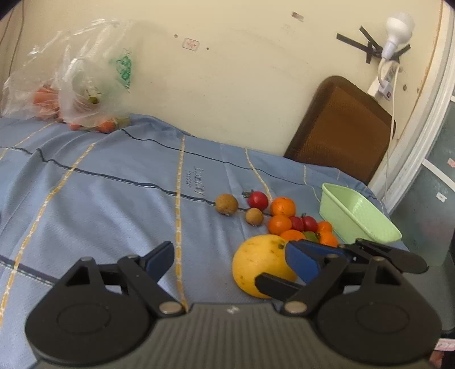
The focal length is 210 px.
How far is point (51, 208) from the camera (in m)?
0.156
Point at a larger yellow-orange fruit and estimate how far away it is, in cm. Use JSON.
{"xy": [261, 254], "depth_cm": 17.0}
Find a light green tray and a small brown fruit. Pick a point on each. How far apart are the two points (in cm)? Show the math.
Light green tray: pixel (354, 218), depth ≈ 29.6 cm
Small brown fruit: pixel (226, 204), depth ≈ 26.9 cm
Offset in the image plane ≈ 20.3 cm
Depth offset = 29.6 − 26.9 = 2.7 cm
Total distance = √(offset in the image plane² + depth offset²) = √(20.3² + 2.7²) = 20.5 cm
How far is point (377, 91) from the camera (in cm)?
43.7
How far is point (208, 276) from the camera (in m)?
0.187
